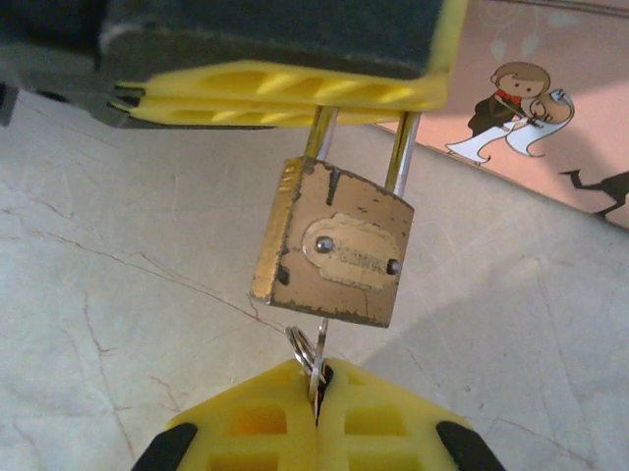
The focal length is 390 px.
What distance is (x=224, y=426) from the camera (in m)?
0.064

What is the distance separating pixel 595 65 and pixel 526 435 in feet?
0.309

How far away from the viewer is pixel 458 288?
116mm

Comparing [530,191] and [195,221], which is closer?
[195,221]

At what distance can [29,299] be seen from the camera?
9.9 centimetres

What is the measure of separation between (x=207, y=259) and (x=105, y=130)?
56mm

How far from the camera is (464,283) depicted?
117 mm

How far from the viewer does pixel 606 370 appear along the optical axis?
111 millimetres

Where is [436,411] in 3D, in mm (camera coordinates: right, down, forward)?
(22, 30, 67)

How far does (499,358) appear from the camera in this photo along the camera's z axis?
0.109m

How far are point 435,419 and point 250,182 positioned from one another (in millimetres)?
85

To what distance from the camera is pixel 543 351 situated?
0.364ft

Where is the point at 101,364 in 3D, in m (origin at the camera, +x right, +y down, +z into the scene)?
(-0.052, 0.032, 0.095)

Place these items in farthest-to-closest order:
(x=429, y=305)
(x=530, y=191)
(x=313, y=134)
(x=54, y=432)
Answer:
(x=530, y=191) → (x=429, y=305) → (x=54, y=432) → (x=313, y=134)

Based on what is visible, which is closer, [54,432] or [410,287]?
[54,432]

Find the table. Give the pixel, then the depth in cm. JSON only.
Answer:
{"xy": [118, 294], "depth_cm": 10.2}

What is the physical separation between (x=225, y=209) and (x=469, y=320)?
7.9 centimetres

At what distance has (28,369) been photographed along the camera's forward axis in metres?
0.092
